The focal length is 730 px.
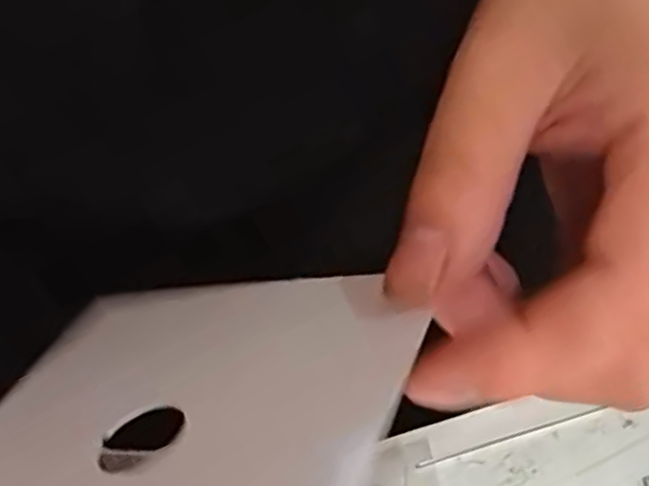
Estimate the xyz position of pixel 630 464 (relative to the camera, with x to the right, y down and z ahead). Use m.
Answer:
(0.103, 0.074, 0.224)

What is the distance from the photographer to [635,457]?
224 millimetres

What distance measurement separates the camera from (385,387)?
0.130m

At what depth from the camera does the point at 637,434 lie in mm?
227

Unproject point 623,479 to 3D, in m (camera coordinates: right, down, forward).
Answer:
(0.100, 0.079, 0.223)

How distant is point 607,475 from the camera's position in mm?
225

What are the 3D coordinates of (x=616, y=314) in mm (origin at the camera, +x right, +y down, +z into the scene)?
(50, 12, 118)

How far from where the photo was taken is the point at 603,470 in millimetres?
226

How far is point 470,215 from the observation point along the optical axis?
5.67 inches

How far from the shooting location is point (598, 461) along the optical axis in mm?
227

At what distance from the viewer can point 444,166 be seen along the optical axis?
0.491ft

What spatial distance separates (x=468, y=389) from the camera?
0.128m
